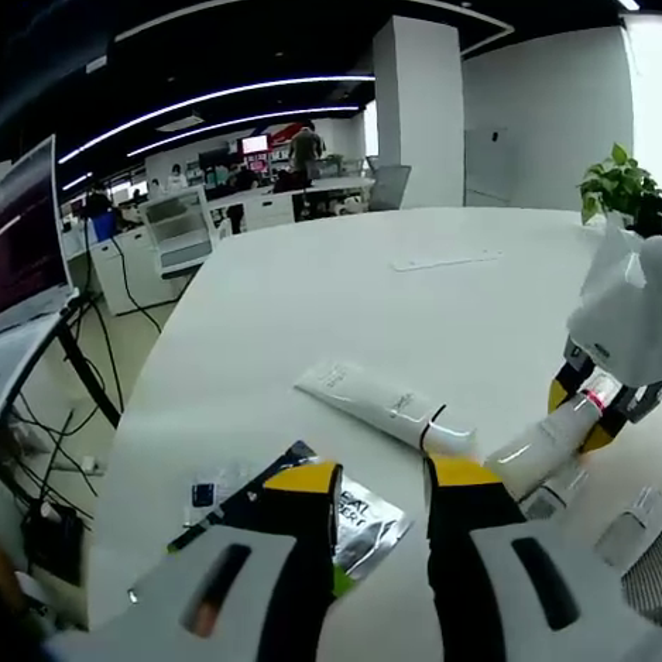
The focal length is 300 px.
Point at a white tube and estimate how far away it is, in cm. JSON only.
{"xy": [428, 425], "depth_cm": 22.5}
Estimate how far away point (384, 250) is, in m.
0.679
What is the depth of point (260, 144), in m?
4.212
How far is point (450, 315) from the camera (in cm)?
41.7
